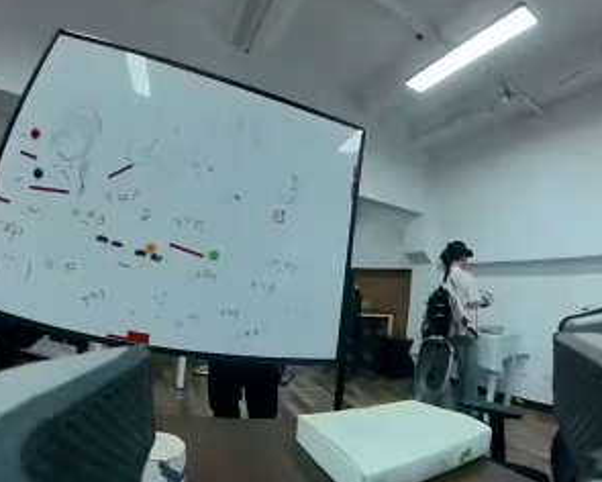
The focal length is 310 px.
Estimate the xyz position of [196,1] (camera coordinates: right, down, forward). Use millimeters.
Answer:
(-1163, -2391, 2587)

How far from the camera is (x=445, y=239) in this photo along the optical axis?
11.780 ft

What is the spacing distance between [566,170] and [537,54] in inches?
45.90

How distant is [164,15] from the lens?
8.684 feet

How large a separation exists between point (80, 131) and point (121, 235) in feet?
1.123

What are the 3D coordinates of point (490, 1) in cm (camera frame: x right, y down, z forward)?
(146.2, -190.8, 171.1)

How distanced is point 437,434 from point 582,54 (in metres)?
3.281

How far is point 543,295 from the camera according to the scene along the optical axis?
7.967 feet

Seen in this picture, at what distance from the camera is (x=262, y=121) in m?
1.025

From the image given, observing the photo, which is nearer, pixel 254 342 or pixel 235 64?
pixel 254 342

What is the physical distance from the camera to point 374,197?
11.528 feet

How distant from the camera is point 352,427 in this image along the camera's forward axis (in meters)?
0.560

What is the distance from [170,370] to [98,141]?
2.637m

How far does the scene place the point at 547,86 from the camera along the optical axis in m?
2.195

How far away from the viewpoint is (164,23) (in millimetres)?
2647

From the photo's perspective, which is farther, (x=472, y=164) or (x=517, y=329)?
(x=472, y=164)

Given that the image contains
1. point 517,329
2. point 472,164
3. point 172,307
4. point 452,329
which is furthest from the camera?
point 472,164

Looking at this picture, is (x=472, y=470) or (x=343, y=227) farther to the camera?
(x=343, y=227)

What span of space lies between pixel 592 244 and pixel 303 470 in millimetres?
2932

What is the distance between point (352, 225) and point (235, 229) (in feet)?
1.370

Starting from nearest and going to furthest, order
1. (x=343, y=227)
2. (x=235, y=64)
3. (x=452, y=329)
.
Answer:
(x=343, y=227), (x=452, y=329), (x=235, y=64)

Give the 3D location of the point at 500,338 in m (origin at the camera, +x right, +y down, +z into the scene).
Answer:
(1.699, 0.901, 2.314)

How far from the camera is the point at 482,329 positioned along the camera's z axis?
2.590 meters
